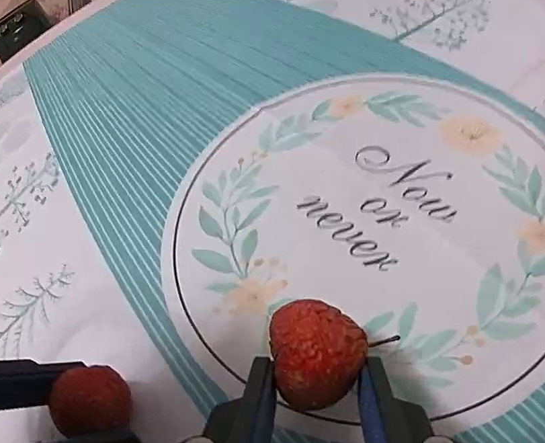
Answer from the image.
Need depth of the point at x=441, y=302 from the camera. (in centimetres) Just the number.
14.5

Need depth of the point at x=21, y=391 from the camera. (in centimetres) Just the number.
12.3

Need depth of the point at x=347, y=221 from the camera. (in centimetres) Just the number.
17.7

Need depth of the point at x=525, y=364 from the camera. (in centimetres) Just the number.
12.2

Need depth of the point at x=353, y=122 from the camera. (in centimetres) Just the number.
21.5

